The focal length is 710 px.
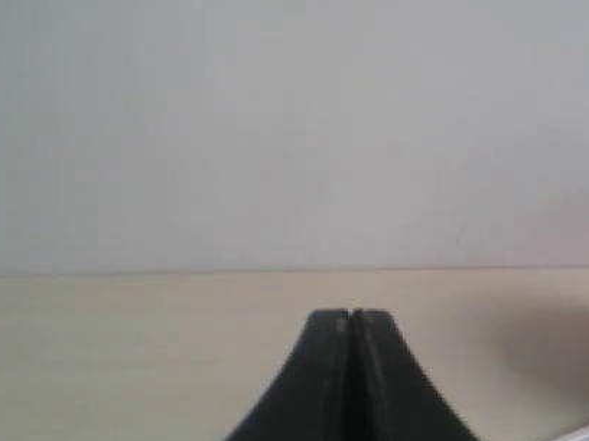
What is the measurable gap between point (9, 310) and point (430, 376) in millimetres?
362

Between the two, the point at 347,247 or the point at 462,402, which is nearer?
the point at 462,402

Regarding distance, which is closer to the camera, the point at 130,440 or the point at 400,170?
the point at 130,440

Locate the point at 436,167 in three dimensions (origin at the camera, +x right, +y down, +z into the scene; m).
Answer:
(0.131, -0.048, 0.643)

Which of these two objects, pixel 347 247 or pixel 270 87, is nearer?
pixel 270 87

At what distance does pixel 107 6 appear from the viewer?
0.542m

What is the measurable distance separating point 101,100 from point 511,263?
1.392ft

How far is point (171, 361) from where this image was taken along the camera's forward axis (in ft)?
1.964

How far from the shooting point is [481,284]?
701 mm

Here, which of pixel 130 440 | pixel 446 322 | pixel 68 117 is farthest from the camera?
pixel 446 322

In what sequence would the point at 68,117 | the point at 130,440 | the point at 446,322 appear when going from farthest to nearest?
the point at 446,322
the point at 68,117
the point at 130,440

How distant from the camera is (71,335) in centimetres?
61.8

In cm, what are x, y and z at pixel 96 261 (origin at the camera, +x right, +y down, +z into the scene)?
(-18.1, 3.7, 67.5)

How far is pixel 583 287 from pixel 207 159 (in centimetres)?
39.5

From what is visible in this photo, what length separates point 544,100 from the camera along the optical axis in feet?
2.001

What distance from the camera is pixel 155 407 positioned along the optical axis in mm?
560

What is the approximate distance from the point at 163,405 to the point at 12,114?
0.260 m

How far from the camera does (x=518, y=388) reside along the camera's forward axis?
59.2cm

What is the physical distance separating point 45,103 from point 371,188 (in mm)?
285

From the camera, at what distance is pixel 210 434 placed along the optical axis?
0.541 metres

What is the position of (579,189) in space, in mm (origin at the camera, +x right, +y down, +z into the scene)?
(276, -30, 670)

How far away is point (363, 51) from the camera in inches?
22.51

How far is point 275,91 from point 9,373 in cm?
30.1
